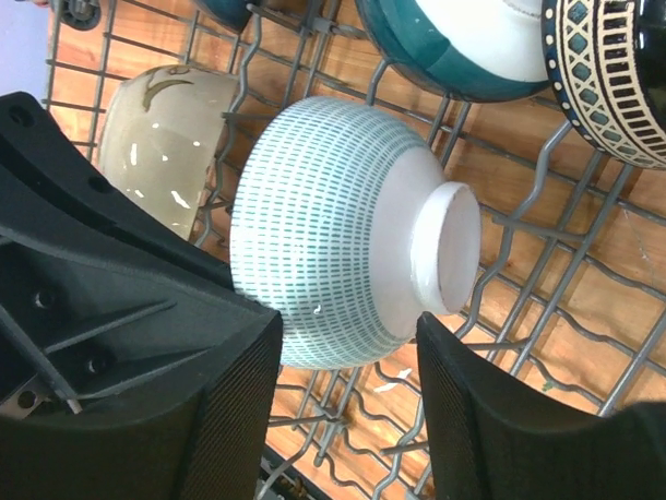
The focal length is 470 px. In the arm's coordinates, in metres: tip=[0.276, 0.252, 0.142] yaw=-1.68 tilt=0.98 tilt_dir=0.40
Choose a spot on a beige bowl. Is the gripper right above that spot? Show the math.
Beige bowl: at (164, 125)
Spot straight below the gripper: (366, 316)
Gap right in the image ≈ -0.158 m
Gap up in the image ≈ 0.089 m
Image right, in the arm's axes = (cos(yaw), sin(yaw)) = (cos(-1.68), sin(-1.68)) = (-0.109, -0.994)
Image up, in the arm's axes = (-sin(yaw), cos(yaw)) = (0.994, -0.109)
Move = gap right · image right + gap up · image up = -0.158 · (-0.109, -0.994) + 0.089 · (0.994, -0.109) = (0.106, 0.147) m
Target = tip + move = (0.276, 0.252) + (0.106, 0.147) = (0.382, 0.399) m
Distance to move = √(0.106² + 0.147²) = 0.181 m
Lined up (within 0.02 m)? 0.181 ≥ 0.02, so no
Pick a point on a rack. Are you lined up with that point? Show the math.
Rack: at (324, 417)
Spot straight below the gripper: (366, 316)
Gap right in the image ≈ -0.119 m
Gap up in the image ≈ -0.099 m
Image right, in the arm's axes = (cos(yaw), sin(yaw)) = (cos(-1.68), sin(-1.68)) = (-0.109, -0.994)
Image up, in the arm's axes = (-sin(yaw), cos(yaw)) = (0.994, -0.109)
Move = gap right · image right + gap up · image up = -0.119 · (-0.109, -0.994) + (-0.099) · (0.994, -0.109) = (-0.085, 0.129) m
Target = tip + move = (0.276, 0.252) + (-0.085, 0.129) = (0.191, 0.381) m
Distance to move = √((-0.085)² + 0.129²) = 0.154 m
Lined up (within 0.02 m)? 0.154 ≥ 0.02, so no
